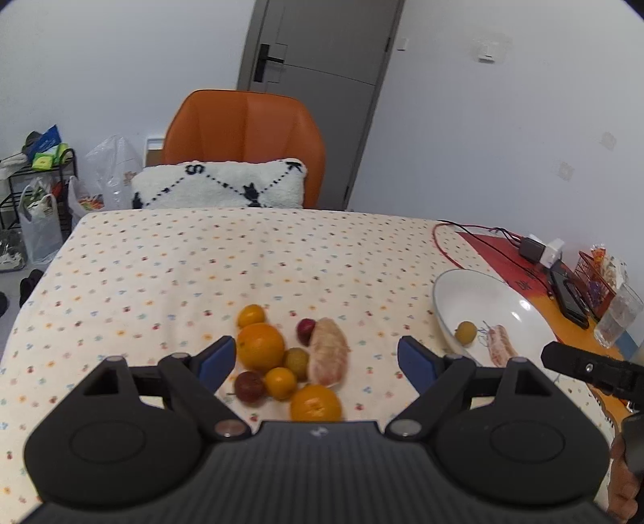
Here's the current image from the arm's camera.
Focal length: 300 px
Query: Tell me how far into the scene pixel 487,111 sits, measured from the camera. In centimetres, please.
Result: Looks like 95.3 cm.
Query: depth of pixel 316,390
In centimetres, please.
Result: 20.3 cm, roughly.
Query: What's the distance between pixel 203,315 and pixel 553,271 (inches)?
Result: About 31.0 in apart.
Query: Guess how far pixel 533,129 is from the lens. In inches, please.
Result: That's 30.4 in.
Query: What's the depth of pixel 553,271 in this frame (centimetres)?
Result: Roughly 59.6 cm.
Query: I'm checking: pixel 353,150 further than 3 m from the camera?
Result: no
